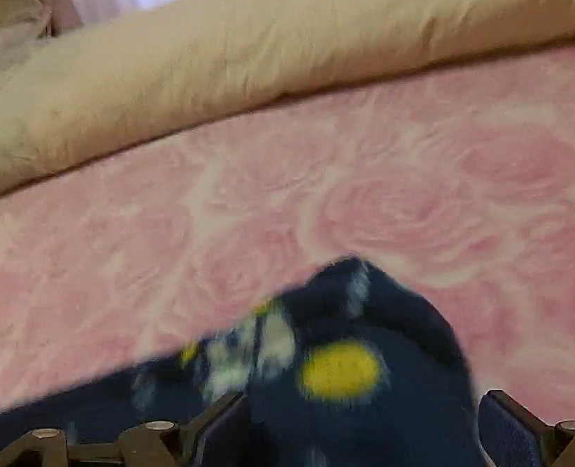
Work out how much farther pixel (42,108) lies from the camera than pixel (187,152) does.

Compared with pixel (187,152), pixel (42,108) is farther from the lens by 4.2 inches.

Report the point-to-point distance between pixel (42,108) and pixel (139,210).

Pixel (42,108) and pixel (139,210) are 12.9 inches apart.

Check if pixel (282,70) is closer to camera than pixel (53,51).

Yep.

How far would I have to move to get from pixel (282,70) to pixel (125,447) in a straight line?

In the real scene, pixel (282,70) and pixel (125,447) are separated by 22.5 inches, point to point.

Tell me the distance from the camera to pixel (125,447).

Relative to the camera, pixel (125,447) sits at a depth of 3.4 inches.

In this picture, how far from the camera is pixel (226,139)?

Pixel (226,139) sits 23.2 inches from the camera.

